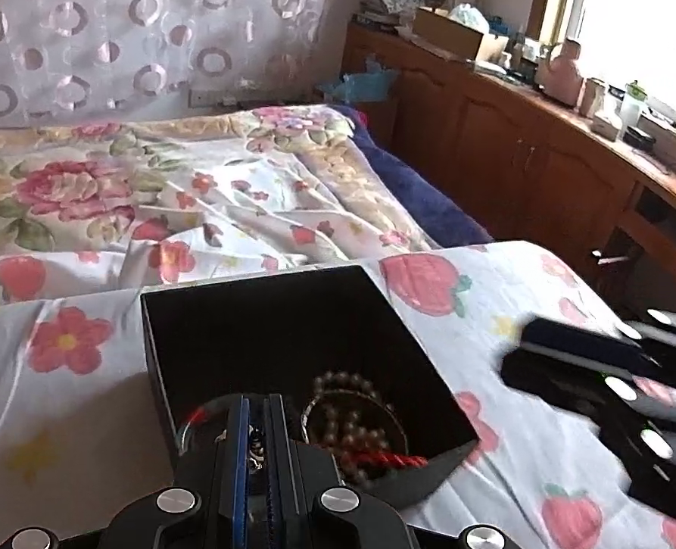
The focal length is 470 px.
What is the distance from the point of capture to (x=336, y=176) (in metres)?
1.096

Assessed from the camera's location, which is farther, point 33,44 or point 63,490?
point 33,44

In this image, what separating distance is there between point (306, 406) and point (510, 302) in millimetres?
217

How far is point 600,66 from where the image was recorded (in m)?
1.500

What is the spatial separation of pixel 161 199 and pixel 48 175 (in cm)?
30.9

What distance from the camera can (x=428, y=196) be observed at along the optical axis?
1127 mm

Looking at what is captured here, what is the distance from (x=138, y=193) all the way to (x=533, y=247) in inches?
29.62

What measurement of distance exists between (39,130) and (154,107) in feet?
2.848

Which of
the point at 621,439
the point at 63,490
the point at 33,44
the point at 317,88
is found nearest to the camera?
the point at 621,439

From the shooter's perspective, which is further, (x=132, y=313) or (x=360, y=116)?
(x=360, y=116)

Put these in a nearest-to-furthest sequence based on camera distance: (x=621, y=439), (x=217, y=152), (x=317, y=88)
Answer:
(x=621, y=439) < (x=217, y=152) < (x=317, y=88)

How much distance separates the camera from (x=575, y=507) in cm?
23.4

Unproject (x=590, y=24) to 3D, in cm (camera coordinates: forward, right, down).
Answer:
(156.7, 112.3, -104.8)

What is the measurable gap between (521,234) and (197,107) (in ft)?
4.740

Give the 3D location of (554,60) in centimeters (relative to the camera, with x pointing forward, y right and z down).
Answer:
(143.4, 81.4, -76.5)

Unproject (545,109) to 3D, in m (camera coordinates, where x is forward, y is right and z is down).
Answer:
(1.325, 0.681, -0.521)

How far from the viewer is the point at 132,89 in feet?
5.647

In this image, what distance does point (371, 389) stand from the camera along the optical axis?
0.258 m

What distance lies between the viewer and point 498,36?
1579 millimetres

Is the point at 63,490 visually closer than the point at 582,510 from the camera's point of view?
Yes

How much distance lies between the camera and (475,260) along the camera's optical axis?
420mm

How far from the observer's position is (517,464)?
25.4cm

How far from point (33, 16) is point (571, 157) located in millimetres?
1955
